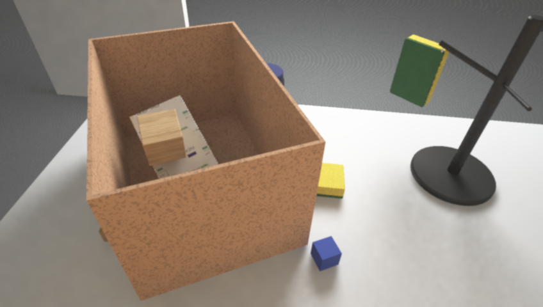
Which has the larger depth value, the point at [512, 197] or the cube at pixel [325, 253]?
The point at [512, 197].
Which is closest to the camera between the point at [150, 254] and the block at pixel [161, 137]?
The point at [150, 254].
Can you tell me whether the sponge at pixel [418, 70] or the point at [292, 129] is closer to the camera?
The point at [292, 129].
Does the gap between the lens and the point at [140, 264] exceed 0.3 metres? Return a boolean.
True
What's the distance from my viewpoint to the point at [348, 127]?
0.777 metres.
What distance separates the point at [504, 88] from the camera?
0.506 metres.
